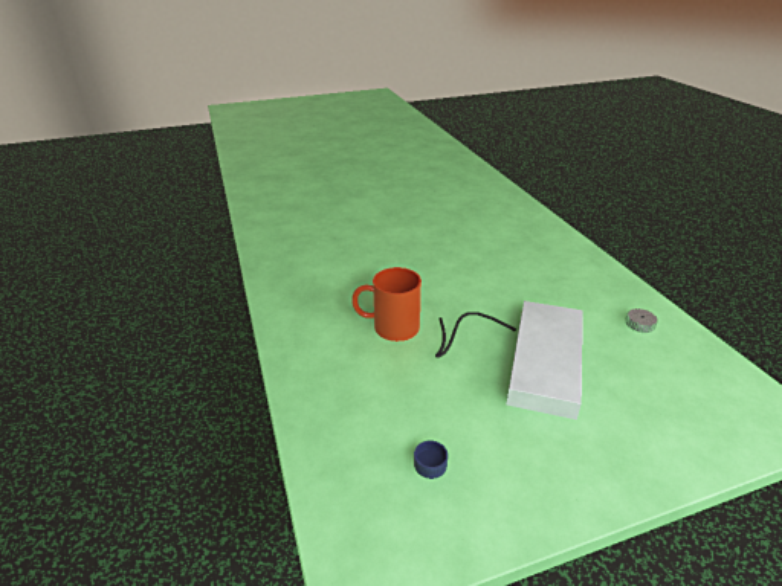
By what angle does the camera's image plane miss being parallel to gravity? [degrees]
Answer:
35
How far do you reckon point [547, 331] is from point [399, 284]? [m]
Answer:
0.255
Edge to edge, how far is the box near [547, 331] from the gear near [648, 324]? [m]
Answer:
0.082
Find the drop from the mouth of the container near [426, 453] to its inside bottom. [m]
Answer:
0.016
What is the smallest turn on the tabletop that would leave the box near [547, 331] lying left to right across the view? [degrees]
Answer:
73
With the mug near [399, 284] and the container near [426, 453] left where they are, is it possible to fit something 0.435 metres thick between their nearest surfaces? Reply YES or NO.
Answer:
NO
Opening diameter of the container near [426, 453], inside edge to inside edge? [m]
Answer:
0.038
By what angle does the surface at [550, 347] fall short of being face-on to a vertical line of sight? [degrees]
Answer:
0
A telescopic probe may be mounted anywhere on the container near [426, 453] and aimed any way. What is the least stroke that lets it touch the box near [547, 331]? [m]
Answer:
0.131
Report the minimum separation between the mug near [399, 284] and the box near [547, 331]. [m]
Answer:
0.163
